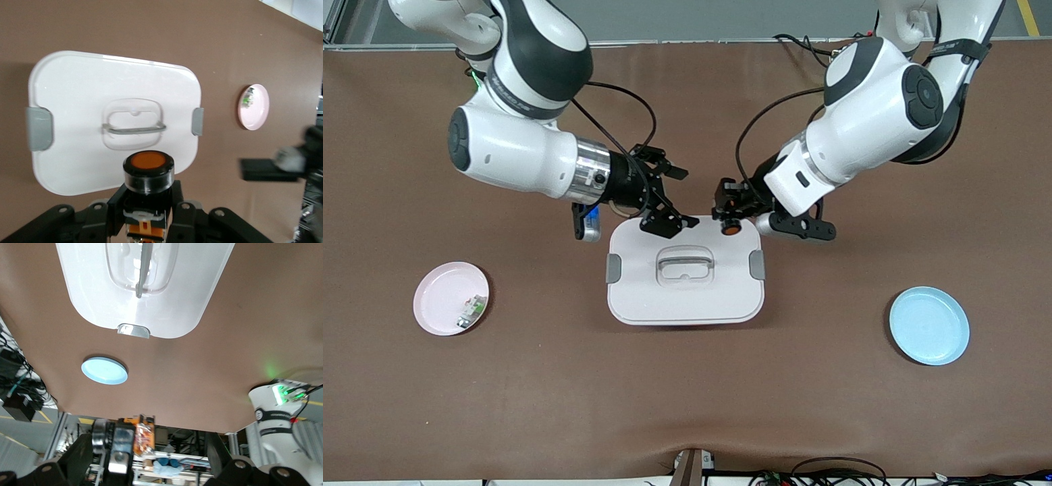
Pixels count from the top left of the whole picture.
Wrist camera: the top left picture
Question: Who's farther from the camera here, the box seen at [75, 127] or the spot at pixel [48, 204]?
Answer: The spot at pixel [48, 204].

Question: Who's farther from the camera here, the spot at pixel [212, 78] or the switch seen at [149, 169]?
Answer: The spot at pixel [212, 78].

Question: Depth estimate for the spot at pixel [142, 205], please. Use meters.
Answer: Roughly 0.122 m.

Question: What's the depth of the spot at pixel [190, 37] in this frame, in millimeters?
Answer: Roughly 590 mm.

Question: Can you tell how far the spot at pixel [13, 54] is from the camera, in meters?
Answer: Roughly 0.380 m.

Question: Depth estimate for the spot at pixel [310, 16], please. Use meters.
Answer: Roughly 0.925 m.

